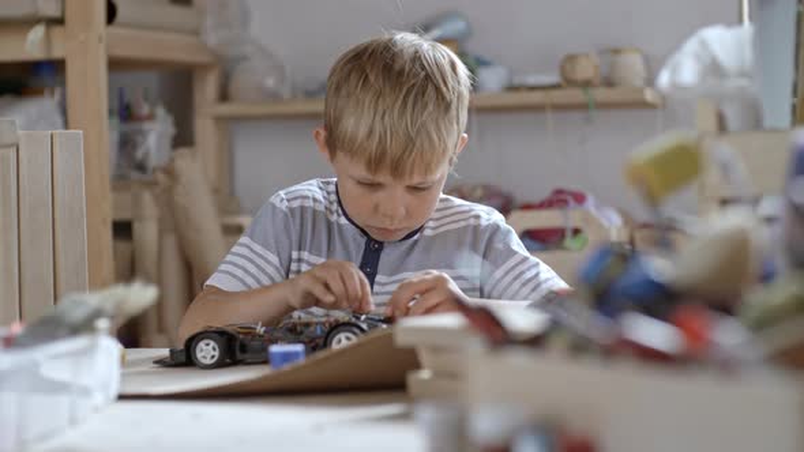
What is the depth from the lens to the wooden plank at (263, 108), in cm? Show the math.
Edges: (203, 110), (324, 106)
True span parallel to the image plane ≈ 32.4 cm
Apparent span = sqrt((324 - 203)^2 + (110 - 106)^2) = 121 px
Focal length ≈ 1130 px
Depth = focal length * true span / apparent span = 1130 * 32.4 / 121 = 302.6 cm
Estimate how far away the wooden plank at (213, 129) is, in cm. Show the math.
Edges: (206, 66), (218, 193)
True span parallel to the image plane ≈ 36.3 cm
Apparent span = sqrt((218 - 206)^2 + (193 - 66)^2) = 128 px
Depth = focal length * true span / apparent span = 1130 * 36.3 / 128 = 320.5 cm
